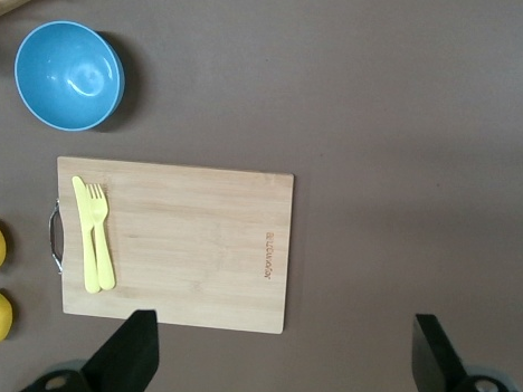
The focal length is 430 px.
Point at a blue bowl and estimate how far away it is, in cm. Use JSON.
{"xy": [67, 69], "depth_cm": 57.3}
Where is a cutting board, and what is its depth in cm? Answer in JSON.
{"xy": [199, 236], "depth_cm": 61.4}
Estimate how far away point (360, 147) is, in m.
0.596
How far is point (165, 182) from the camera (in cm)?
60.2
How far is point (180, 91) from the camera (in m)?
0.589
